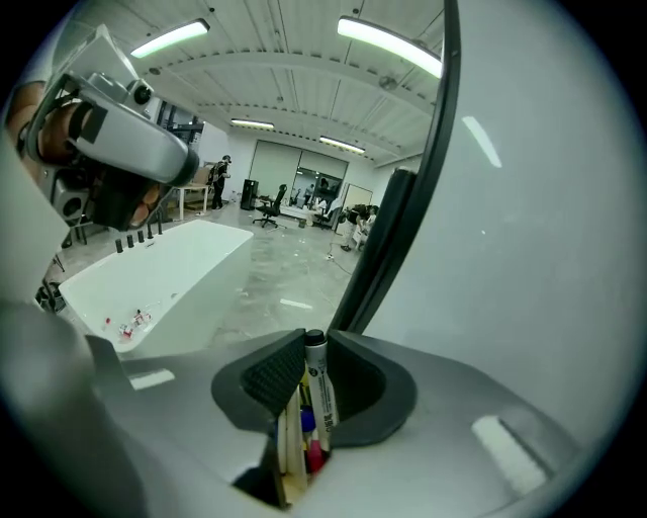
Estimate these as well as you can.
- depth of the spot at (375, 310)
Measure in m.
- Looks like 0.127 metres.
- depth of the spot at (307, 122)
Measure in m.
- Looks like 2.927 metres.
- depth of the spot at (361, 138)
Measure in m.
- Looks like 3.106 metres.
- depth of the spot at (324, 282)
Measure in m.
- Looks like 2.214 metres.
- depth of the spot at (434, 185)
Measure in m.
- Looks like 0.085 metres.
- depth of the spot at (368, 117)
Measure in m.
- Looks like 2.373 metres.
